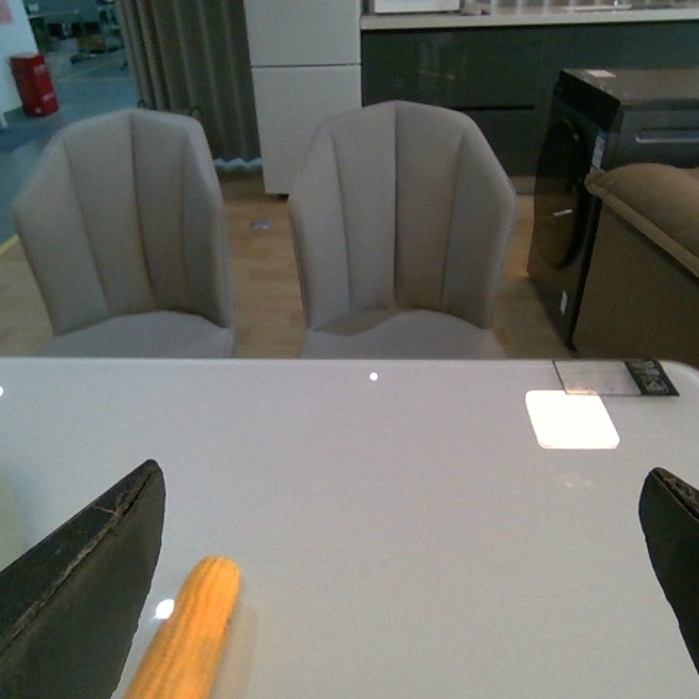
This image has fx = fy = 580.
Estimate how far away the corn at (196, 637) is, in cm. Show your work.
Actual size ≈ 4.4 cm
Endpoints: (165, 623), (223, 650)
Size in pixels = √((223 − 165)² + (650 − 623)²) = 64 px
Depth = focal length × actual size ÷ size in pixels = 580 × 4.4 ÷ 64 = 39.9 cm
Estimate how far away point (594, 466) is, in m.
0.61
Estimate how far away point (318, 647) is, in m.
0.43
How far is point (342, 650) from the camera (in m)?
0.43
